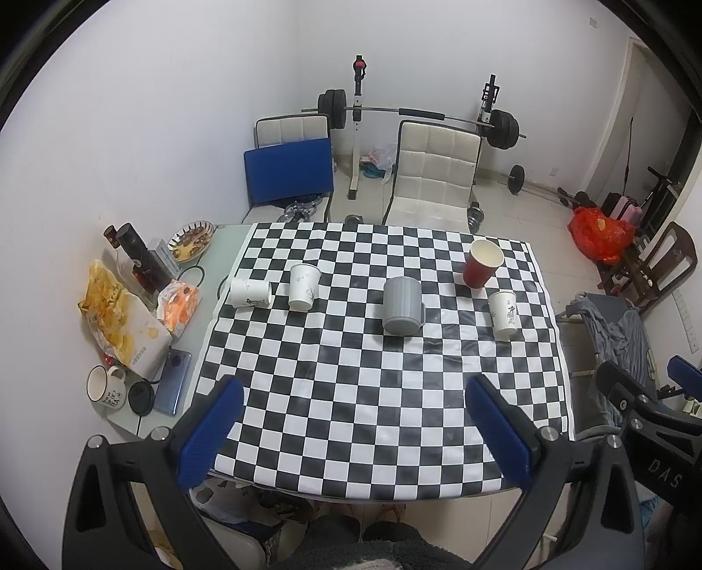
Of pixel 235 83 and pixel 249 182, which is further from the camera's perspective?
pixel 249 182

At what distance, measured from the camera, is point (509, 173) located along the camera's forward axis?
234.9cm

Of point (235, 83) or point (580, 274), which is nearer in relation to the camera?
point (235, 83)

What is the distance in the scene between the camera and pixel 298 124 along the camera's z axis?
1.203 metres

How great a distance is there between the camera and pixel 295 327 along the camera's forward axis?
61.1cm

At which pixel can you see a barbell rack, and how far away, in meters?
(357, 126), 1.873 meters

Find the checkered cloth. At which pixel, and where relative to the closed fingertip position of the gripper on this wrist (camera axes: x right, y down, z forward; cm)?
[351,394], offset (-0.8, 16.3, 39.7)

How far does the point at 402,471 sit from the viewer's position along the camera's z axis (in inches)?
17.22

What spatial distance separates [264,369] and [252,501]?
821 millimetres

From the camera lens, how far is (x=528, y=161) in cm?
216.6

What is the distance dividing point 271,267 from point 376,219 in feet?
4.646

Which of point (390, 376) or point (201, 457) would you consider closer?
point (201, 457)

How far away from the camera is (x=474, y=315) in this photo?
633mm

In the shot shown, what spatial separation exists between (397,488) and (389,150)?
248.7 cm

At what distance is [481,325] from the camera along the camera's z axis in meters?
0.616

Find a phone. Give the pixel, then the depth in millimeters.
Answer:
(172, 387), 493 millimeters

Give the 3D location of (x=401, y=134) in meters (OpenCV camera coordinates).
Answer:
(0.228, -0.808, 1.143)

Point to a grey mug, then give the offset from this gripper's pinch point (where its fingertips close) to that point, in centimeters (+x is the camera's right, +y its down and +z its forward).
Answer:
(402,307), offset (10.0, -1.6, 43.3)

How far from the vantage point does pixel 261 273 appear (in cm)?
70.5

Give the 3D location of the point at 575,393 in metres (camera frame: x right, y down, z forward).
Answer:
(1.407, 0.609, 1.200)

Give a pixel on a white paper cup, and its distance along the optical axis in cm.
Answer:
(302, 286), 61.4 cm

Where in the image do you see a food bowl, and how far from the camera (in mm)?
(192,240), 750 mm

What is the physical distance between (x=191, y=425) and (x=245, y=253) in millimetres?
745
